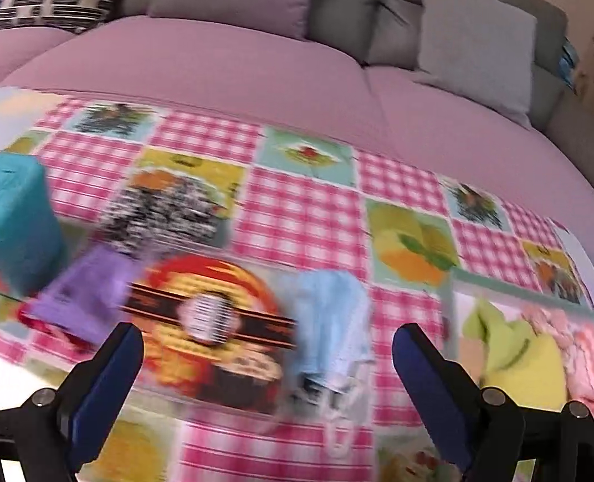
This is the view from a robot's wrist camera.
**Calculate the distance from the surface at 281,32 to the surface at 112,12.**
Around 20.9 in, point to point.

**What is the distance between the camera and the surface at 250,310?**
Estimated at 7.1 in.

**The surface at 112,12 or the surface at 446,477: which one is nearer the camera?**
The closer one is the surface at 446,477.

